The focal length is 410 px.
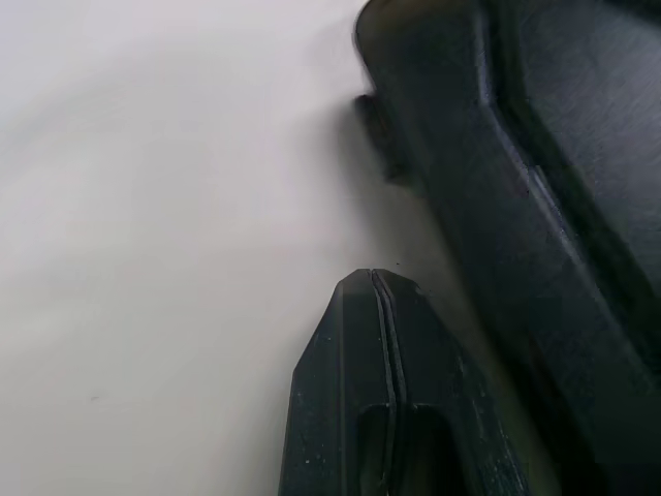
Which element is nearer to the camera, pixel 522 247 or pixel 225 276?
pixel 522 247

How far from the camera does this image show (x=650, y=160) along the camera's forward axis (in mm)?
66

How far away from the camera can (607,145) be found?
0.068 metres

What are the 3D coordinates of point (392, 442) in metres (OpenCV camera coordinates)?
(0.009, 0.028, 0.059)

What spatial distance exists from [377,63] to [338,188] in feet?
0.108

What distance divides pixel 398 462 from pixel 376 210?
0.063m

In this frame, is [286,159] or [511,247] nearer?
[511,247]

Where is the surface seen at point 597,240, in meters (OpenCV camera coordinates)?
(0.043, -0.002, 0.064)

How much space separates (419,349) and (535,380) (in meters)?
0.020

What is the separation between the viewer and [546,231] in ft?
0.218

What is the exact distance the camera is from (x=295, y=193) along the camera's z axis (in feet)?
0.367

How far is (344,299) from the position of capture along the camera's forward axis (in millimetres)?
74

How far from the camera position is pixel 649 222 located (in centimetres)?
6.3

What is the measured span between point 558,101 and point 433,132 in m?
0.022

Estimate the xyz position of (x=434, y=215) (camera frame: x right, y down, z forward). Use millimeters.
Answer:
(20, -7, 80)

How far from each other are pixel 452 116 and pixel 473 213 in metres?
0.019

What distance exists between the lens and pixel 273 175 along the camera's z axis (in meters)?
0.115

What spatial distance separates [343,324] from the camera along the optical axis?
69 millimetres

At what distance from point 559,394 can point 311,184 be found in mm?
76

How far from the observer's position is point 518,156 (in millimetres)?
70

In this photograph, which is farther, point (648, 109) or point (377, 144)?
point (377, 144)
